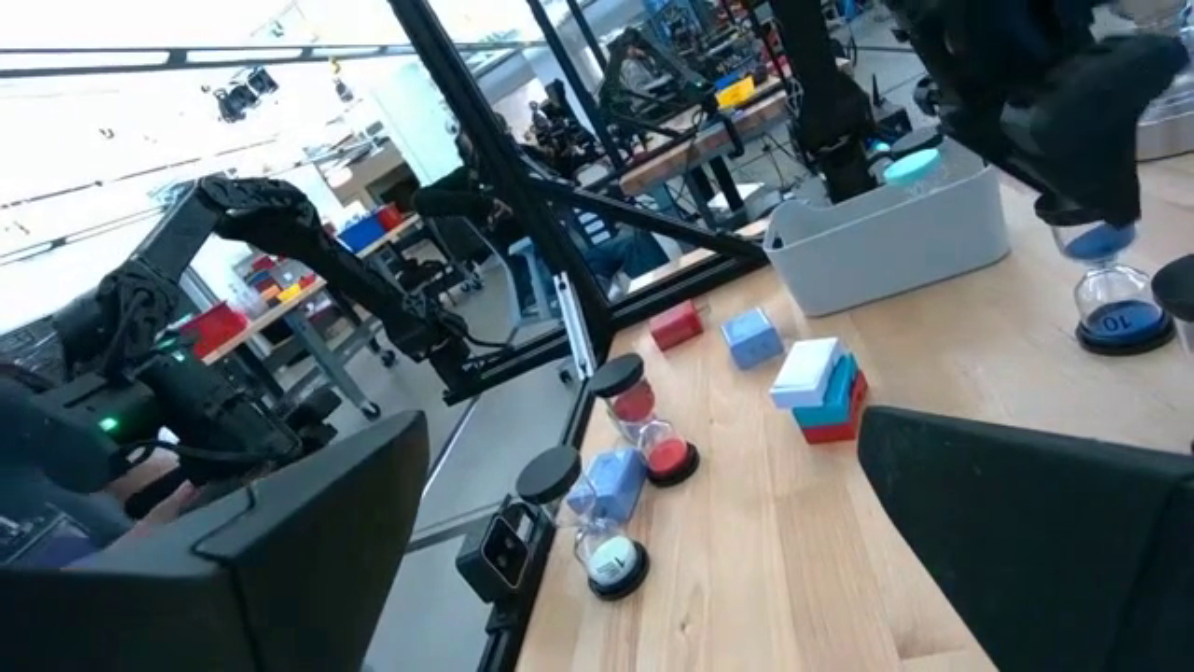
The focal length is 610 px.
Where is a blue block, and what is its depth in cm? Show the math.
Pixel: (752, 336)
Edges: (742, 316), (762, 360)
Span in the image = sqrt((762 - 742)**2 + (360 - 316)**2) = 48 px
True span ~ 4.8 cm
Depth = focal length * true span / span in the image = 610 * 4.8 / 48 = 61.0 cm
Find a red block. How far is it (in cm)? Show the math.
Pixel: (674, 325)
Edges: (653, 337), (696, 315)
Span in the image = sqrt((696 - 653)**2 + (337 - 315)**2) = 48 px
True span ~ 5.5 cm
Depth = focal length * true span / span in the image = 610 * 5.5 / 48 = 69.9 cm
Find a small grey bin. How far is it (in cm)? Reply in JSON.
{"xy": [872, 245], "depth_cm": 52.1}
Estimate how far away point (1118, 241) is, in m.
0.347
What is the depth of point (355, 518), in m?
0.081
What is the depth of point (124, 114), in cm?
396.0
